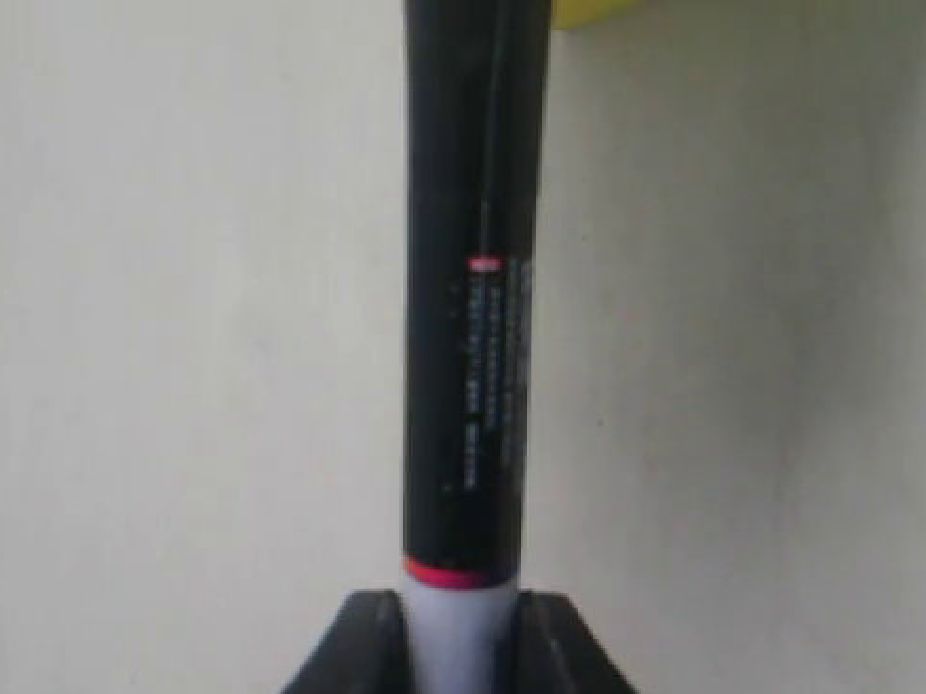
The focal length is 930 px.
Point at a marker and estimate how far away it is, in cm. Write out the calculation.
Pixel: (472, 343)
Opposite edges: (405, 455), (523, 456)
Apparent size = sqrt((523 - 405)^2 + (456 - 455)^2) = 118 px
Actual size ≈ 1.3 cm
Depth = focal length * actual size / apparent size = 930 * 1.3 / 118 = 10.2 cm
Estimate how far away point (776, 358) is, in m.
0.15
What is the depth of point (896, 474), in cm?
13.9
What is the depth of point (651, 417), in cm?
15.7
